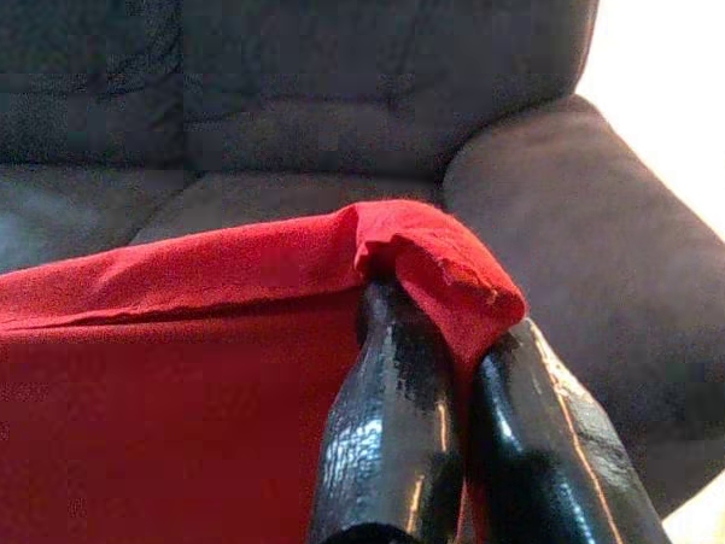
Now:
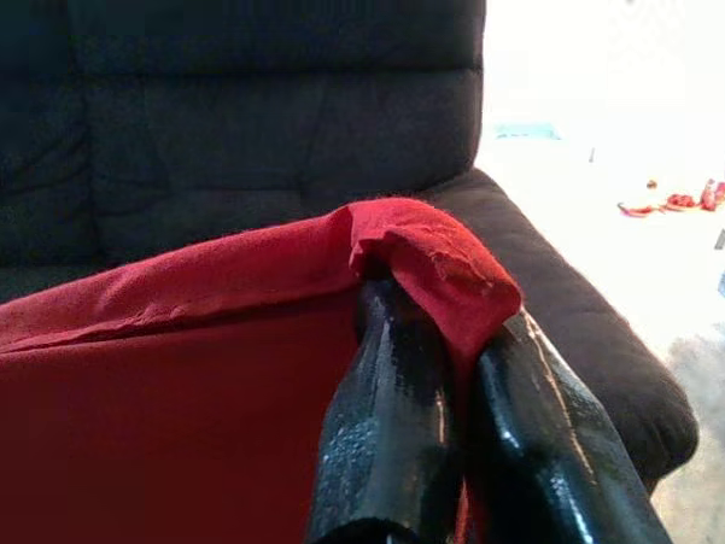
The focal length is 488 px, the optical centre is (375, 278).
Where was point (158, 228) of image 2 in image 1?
[242, 138]
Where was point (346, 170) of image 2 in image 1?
[438, 86]
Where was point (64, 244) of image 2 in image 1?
[153, 149]
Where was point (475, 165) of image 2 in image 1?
[578, 89]
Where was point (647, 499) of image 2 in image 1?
on the gripper
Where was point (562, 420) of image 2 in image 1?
on the gripper
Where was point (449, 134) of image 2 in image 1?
[554, 51]
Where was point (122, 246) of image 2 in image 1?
[206, 155]
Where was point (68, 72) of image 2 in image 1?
out of view
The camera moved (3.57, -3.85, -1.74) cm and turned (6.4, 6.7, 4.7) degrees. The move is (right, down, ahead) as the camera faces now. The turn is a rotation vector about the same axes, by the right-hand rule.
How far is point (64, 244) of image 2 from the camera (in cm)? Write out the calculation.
Match in image 1: (153, 149)
Lens distortion: small
With the camera's turn undone = (153, 149) rotated by (-6.4, -6.7, -4.7) degrees = (77, 221)
Parallax in y = 221 - 244 = -23 px
Pixels from centre = 221 - 278 = -57 px
Depth = (focal length · move down - pixels from centre · move ahead) / parallax = (488 · (-3.85) - (-57) · (-1.74)) / (-23) = (-1878.8 - 99.18) / (-23) = -1977.98 / (-23) = 86.0 cm
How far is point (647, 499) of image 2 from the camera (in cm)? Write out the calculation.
Match in image 1: it moves with the camera, so can't triangulate
Depth by eye ≈ 5.6 cm
